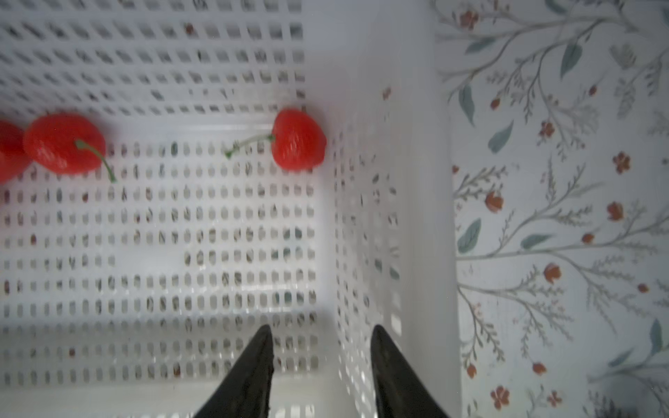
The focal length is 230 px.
depth at point (262, 204): 7.3 inches
depth at point (103, 148): 6.7 inches
depth at point (106, 391): 7.1 inches
depth at point (308, 30): 4.7 inches
depth at point (152, 87): 5.9 inches
depth at point (572, 61): 7.8 inches
